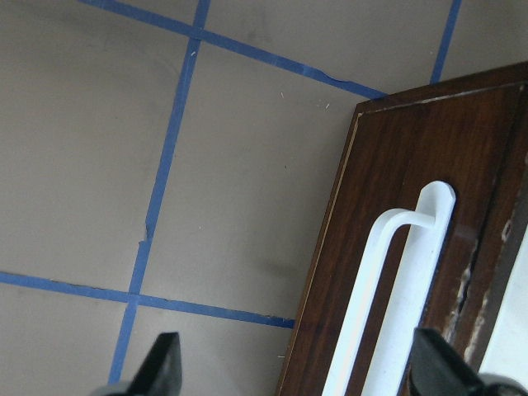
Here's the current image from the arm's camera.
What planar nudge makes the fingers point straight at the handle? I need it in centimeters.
Right: 8.1 cm, up: 4.2 cm.
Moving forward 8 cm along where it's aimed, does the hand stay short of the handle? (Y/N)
N.
